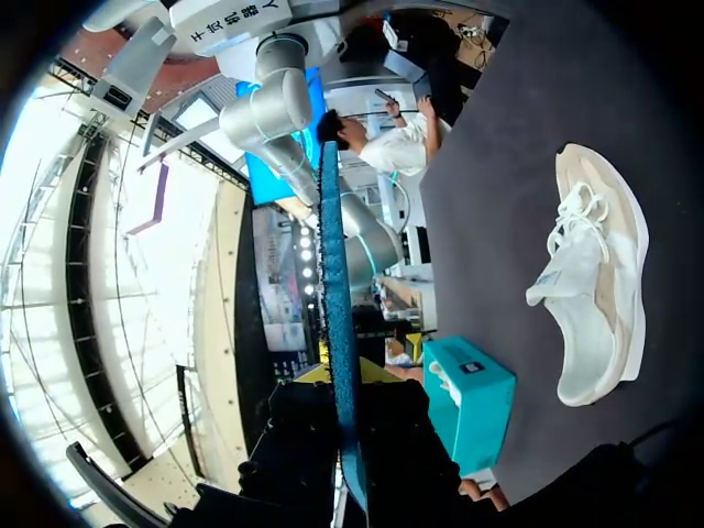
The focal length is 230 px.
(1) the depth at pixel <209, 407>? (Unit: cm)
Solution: roughly 444.9 centimeters
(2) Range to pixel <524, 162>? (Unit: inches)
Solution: roughly 11.4 inches
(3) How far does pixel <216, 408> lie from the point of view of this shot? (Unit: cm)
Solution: roughly 457.5 centimeters
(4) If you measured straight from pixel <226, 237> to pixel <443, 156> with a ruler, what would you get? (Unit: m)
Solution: roughly 6.115 meters
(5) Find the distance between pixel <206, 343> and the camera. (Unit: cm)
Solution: roughly 480.9 centimeters
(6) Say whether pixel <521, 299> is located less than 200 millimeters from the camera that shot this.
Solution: no
